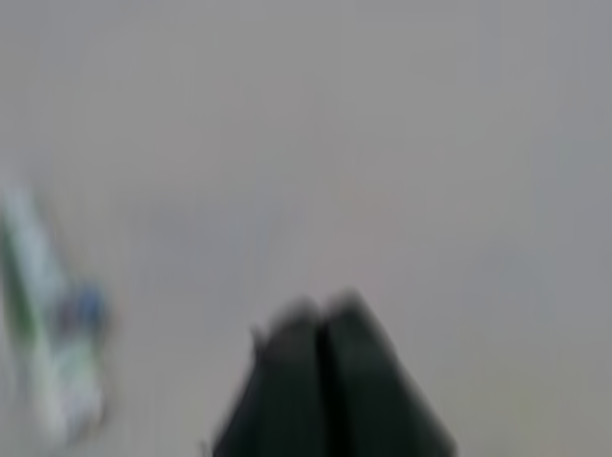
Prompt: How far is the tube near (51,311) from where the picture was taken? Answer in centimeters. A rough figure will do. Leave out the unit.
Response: 23

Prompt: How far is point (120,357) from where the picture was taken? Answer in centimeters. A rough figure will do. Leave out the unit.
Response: 22

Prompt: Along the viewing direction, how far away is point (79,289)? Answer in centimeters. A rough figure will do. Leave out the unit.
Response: 24

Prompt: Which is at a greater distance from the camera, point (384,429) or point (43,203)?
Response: point (43,203)

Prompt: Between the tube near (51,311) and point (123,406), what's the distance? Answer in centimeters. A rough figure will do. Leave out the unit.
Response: 5

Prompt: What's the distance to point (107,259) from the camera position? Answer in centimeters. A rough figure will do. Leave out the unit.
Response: 25

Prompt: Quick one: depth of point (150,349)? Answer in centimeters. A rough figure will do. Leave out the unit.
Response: 22

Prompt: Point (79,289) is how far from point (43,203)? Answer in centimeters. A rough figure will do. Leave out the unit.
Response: 6

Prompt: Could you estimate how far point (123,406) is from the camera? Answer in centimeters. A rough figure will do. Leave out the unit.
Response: 21

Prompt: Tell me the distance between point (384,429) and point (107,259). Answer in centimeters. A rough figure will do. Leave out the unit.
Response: 19

